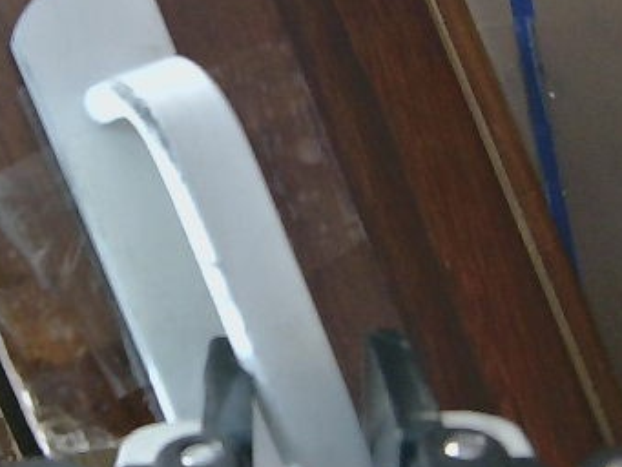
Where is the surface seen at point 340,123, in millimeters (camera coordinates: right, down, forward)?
(9, -35, 273)

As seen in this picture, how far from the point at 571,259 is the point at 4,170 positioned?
217mm

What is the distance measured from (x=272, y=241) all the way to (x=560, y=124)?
0.180 metres

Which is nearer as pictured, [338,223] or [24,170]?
[24,170]

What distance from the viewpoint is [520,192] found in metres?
0.301

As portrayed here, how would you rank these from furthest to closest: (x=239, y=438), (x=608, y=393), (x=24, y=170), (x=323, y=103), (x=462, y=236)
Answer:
(x=608, y=393) > (x=462, y=236) > (x=323, y=103) > (x=24, y=170) > (x=239, y=438)

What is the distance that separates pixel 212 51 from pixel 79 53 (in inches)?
1.16

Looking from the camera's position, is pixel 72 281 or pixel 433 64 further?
pixel 433 64

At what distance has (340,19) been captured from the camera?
0.275 metres

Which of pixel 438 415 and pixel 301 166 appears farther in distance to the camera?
pixel 301 166

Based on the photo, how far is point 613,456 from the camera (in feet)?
0.370

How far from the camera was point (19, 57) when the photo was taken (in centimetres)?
14.8

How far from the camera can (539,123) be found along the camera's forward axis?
29.2 cm

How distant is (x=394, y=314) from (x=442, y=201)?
0.101 meters

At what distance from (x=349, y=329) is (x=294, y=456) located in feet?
0.169

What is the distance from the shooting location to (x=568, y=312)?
0.308m

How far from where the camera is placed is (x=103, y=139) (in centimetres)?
14.9

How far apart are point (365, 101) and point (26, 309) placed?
0.153 meters

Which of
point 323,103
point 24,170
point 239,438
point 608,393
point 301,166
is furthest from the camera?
point 608,393

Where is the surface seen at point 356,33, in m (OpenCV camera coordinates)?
(0.015, -0.065, 0.277)

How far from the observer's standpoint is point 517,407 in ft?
0.980

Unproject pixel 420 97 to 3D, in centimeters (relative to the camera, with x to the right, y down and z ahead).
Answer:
(3.7, -4.6, 28.7)

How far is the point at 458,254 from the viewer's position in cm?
29.1
